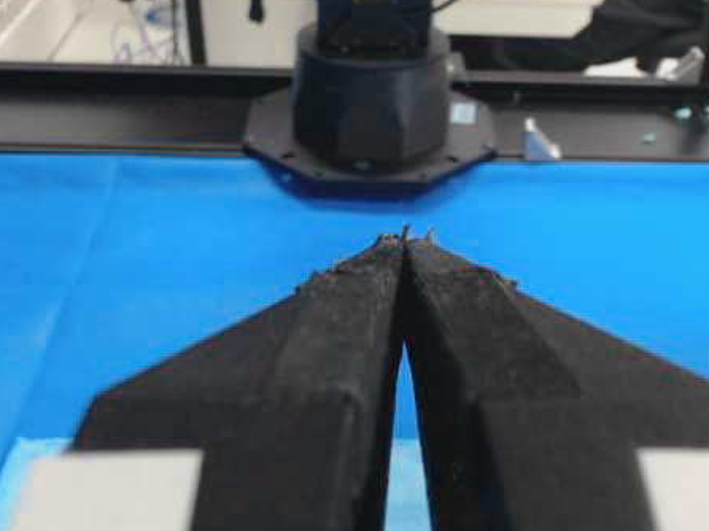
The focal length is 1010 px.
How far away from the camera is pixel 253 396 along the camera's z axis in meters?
0.082

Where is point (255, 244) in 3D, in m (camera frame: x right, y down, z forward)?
(-0.070, -0.015, 0.718)

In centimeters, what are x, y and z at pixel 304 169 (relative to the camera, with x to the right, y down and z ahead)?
(-3.9, -7.4, 77.9)

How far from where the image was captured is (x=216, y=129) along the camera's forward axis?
0.874 meters

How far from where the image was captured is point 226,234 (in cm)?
72.9

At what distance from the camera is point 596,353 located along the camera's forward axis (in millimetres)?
94

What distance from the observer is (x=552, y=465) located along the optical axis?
0.242 feet

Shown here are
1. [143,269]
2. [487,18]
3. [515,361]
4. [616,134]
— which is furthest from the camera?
[487,18]

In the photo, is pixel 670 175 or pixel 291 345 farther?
pixel 670 175

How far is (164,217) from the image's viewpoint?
747 millimetres

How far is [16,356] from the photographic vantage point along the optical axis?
60.6cm

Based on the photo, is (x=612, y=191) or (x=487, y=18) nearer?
(x=612, y=191)

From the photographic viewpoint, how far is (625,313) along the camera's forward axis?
654mm

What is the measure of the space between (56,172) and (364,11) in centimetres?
27.8

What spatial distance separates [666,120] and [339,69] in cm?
34.2

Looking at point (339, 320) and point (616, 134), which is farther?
point (616, 134)

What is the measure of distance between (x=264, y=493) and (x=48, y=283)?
24.88 inches

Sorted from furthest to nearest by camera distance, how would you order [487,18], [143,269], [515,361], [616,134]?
1. [487,18]
2. [616,134]
3. [143,269]
4. [515,361]

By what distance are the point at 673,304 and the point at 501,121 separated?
0.291 metres

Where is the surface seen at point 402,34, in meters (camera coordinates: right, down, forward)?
(0.036, -0.170, 0.740)

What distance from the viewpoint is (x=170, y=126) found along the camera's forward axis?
0.879 meters

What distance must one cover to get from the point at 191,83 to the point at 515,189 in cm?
33.2

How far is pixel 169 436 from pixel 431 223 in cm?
67.5
